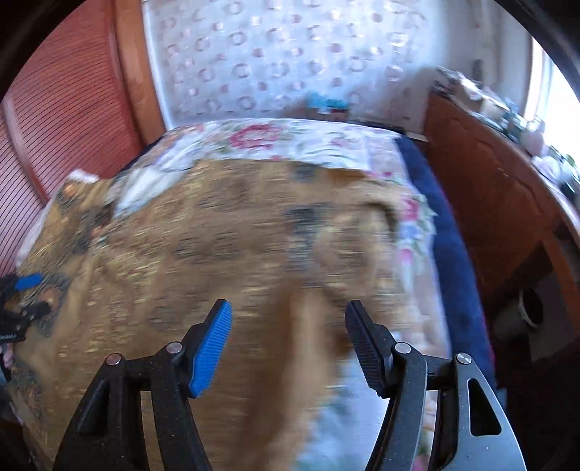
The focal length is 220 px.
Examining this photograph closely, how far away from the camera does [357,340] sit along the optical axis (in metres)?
0.09

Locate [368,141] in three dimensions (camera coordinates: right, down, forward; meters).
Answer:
(0.382, -0.502, 0.935)

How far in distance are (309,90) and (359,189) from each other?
1676 millimetres

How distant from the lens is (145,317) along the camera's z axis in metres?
0.16

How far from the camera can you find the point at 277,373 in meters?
0.13

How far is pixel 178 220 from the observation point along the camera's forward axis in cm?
23.0

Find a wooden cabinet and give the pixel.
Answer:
[508, 203]

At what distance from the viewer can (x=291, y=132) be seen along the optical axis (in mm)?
1003

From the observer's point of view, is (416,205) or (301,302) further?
(416,205)

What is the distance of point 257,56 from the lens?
1253 mm

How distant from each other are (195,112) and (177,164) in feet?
4.01

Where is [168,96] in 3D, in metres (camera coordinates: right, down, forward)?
(-1.117, -1.408, 1.517)

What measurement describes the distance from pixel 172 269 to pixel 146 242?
58 millimetres

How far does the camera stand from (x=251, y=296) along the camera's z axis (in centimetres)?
16.7

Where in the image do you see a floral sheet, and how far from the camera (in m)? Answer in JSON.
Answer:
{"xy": [290, 140], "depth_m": 0.942}

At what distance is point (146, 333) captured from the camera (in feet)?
0.49

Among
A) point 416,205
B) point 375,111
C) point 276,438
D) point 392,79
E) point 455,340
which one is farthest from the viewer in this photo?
point 375,111

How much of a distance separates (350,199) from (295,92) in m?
1.71

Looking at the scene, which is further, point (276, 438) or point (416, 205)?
point (416, 205)
